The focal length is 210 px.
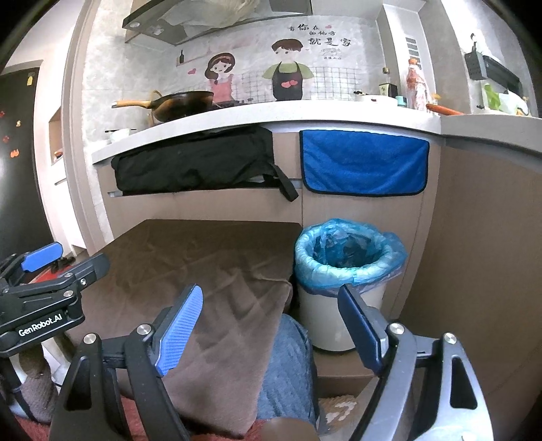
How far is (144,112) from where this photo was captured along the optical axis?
95.8 centimetres

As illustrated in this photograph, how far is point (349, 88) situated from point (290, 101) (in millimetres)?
669

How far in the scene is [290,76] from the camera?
2.895ft

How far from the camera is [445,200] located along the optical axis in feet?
1.375

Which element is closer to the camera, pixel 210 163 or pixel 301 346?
pixel 301 346

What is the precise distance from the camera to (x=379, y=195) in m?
0.509

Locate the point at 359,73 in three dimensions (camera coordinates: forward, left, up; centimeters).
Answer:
(78.6, -46.3, 81.2)

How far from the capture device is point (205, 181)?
61.0 centimetres

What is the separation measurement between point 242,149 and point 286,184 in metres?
0.161

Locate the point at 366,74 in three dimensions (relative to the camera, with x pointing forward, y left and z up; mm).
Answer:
(775, -503, 810)

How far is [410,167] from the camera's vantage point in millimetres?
452

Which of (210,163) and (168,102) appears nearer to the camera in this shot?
(210,163)

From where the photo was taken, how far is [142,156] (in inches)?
24.53

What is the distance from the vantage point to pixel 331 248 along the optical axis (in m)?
0.543

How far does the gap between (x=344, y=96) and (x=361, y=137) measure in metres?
0.629

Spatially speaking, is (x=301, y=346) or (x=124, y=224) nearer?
(x=301, y=346)

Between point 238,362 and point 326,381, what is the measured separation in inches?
14.96

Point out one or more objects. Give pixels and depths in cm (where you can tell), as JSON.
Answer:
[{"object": "bin", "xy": [349, 268]}, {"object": "blue towel", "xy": [364, 166], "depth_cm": 48.6}]
